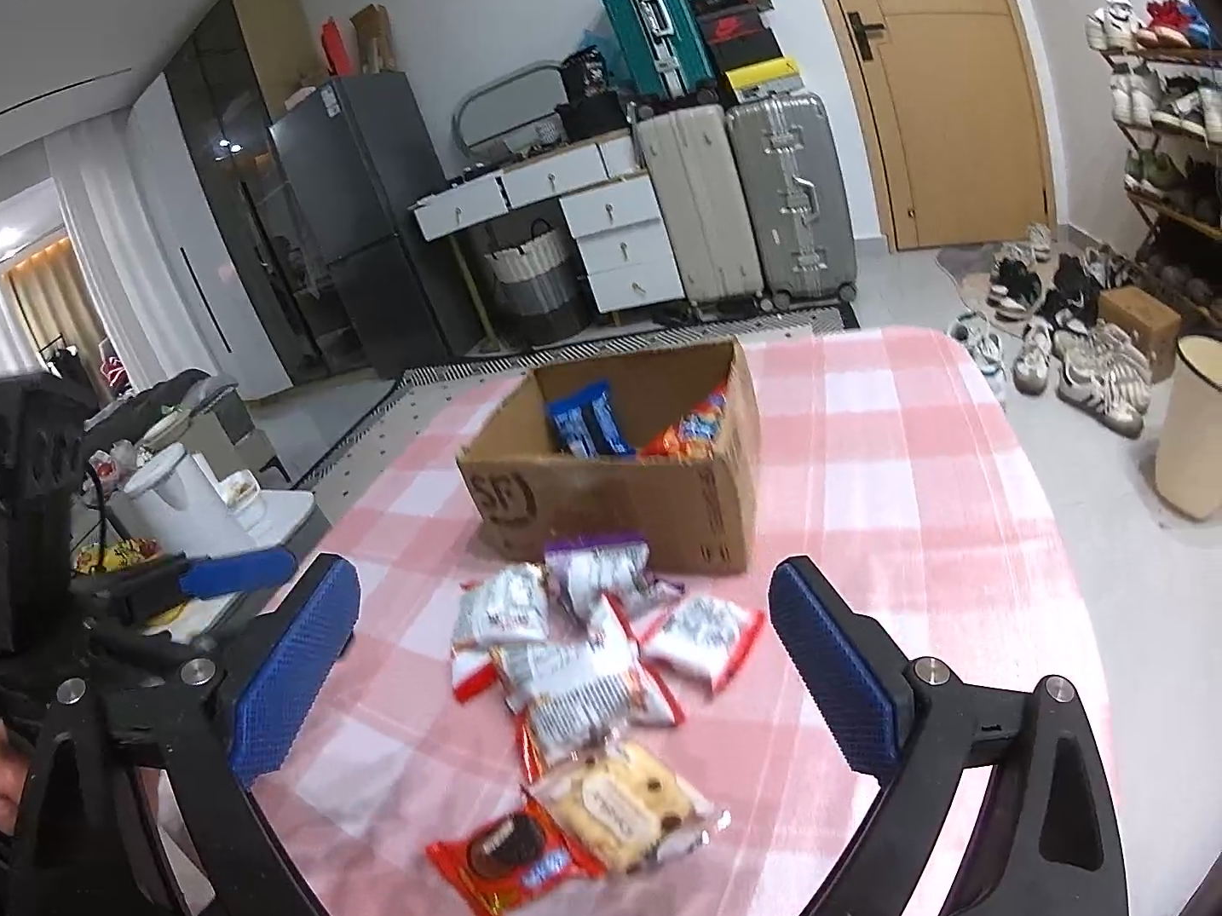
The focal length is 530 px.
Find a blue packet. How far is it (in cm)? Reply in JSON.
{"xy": [590, 418], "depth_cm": 58.4}
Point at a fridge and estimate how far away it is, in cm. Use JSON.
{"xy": [362, 213], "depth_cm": 268.1}
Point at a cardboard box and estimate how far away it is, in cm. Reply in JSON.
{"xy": [616, 502], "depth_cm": 41.6}
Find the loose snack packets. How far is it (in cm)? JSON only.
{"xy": [584, 665], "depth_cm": 31.5}
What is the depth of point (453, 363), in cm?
306.7
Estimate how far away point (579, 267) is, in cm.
274.6
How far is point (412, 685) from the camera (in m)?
0.41
